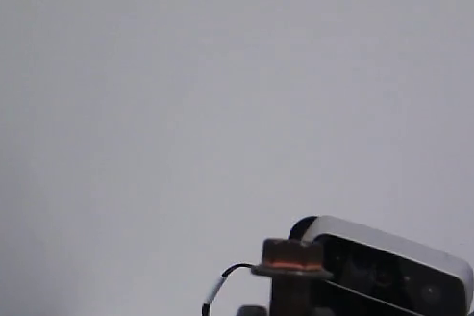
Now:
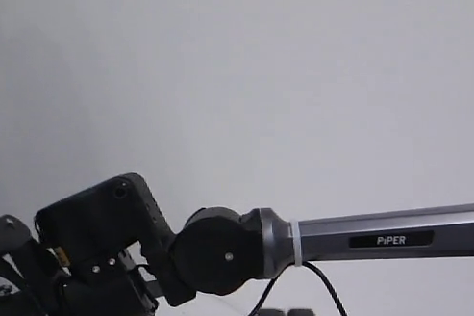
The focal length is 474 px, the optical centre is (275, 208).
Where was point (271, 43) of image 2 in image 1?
[103, 30]
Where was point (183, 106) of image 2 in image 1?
[1, 105]
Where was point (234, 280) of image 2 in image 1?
moved
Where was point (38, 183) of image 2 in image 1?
out of view
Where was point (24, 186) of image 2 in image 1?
out of view
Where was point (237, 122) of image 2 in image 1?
[72, 123]
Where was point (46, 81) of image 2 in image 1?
out of view
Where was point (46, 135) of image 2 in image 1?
out of view
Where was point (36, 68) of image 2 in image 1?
out of view
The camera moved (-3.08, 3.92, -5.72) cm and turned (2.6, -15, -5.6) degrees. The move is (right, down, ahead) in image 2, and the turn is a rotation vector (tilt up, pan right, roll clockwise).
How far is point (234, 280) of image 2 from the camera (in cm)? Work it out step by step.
Match in image 1: it moved, so can't triangulate
Estimated depth: about 35.2 cm
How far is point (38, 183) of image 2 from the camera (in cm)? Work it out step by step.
Match in image 1: out of view, so can't triangulate
Estimated depth: about 109.4 cm
